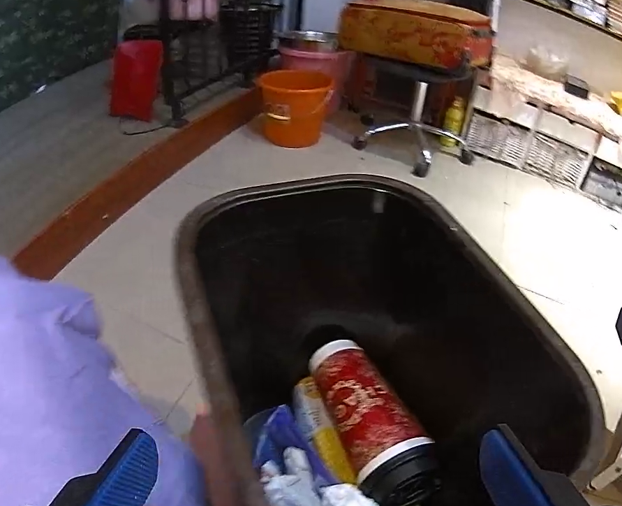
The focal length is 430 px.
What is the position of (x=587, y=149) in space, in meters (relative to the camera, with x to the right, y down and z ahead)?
(1.141, -0.477, 1.497)

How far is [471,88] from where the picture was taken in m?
1.613

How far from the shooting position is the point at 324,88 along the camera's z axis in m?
1.543

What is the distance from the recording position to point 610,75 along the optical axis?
148.9 centimetres

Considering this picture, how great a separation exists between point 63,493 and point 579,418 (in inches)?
9.64

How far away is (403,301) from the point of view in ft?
1.244

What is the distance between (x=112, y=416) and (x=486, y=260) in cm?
25.7

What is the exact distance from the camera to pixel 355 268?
401 millimetres

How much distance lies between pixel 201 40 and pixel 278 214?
1.543m

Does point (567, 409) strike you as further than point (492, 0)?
No

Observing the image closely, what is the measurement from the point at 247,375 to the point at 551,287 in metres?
1.062

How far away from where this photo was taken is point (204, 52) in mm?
1697

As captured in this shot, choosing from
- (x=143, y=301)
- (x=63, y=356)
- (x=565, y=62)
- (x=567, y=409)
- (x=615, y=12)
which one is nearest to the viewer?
(x=63, y=356)

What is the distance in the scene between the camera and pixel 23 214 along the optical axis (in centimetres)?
107.8

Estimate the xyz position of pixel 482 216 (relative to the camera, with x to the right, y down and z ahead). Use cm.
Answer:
(58.5, -13.9, 139.6)

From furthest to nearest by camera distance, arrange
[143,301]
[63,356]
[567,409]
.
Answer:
1. [143,301]
2. [567,409]
3. [63,356]

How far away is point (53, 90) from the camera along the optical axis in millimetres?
1959

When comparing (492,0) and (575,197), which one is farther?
(575,197)

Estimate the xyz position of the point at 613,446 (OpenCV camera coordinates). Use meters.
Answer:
(0.671, 0.399, 0.701)

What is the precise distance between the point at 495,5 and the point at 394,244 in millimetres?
1558

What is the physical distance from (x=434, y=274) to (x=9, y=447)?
0.307 meters

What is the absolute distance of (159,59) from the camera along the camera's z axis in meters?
1.421

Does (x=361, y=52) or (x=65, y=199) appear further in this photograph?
(x=361, y=52)
